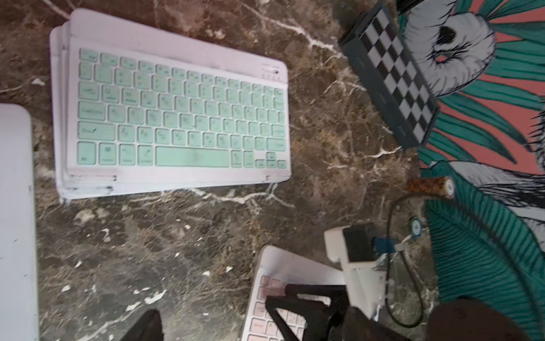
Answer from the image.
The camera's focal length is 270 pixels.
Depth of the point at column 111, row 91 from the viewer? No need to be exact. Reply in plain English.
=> From the viewpoint of this photo, the point at column 111, row 91 is 239 mm away.
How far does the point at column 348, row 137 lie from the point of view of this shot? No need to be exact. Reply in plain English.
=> Looking through the camera, the point at column 348, row 137 is about 474 mm away.
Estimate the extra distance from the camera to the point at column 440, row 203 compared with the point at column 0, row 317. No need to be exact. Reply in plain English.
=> The front-to-back separation from the point at column 0, row 317 back to the point at column 440, row 203 is 435 mm.
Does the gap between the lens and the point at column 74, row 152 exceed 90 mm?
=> Yep.
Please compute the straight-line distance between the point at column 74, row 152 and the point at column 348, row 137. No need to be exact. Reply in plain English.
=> As the crow flies, the point at column 74, row 152 to the point at column 348, row 137 is 392 mm.
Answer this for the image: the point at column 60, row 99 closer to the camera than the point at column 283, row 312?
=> Yep.
